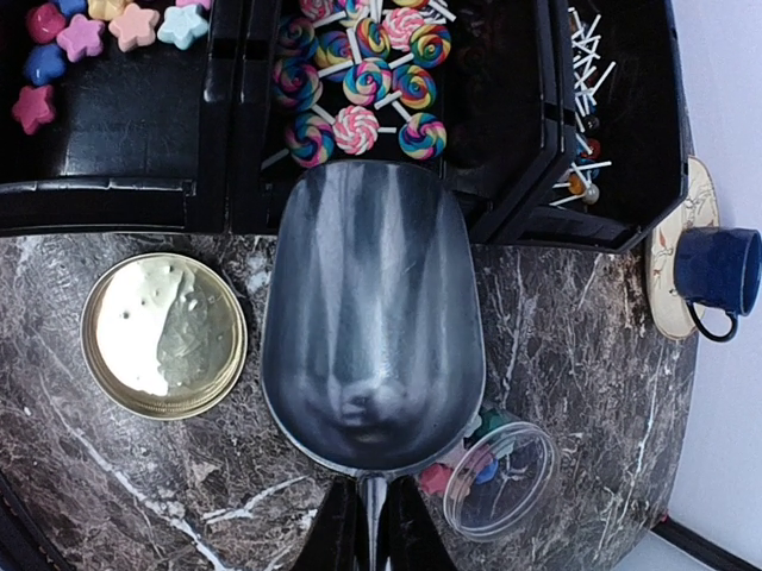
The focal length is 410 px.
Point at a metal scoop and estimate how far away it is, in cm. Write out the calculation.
Pixel: (374, 344)
Opposite edges: (263, 362), (484, 369)
Apparent size = √((484 − 263)² + (369 − 362)²) = 221 px
True size ≈ 5.7 cm
Distance = focal length × true size ÷ apparent size = 410 × 5.7 ÷ 221 = 10.6 cm
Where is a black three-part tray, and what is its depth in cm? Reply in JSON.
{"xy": [162, 133], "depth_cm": 16.2}
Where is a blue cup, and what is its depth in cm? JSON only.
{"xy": [718, 261], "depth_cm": 29.5}
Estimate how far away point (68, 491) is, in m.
0.172
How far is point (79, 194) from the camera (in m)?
0.121
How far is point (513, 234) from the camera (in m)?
0.194
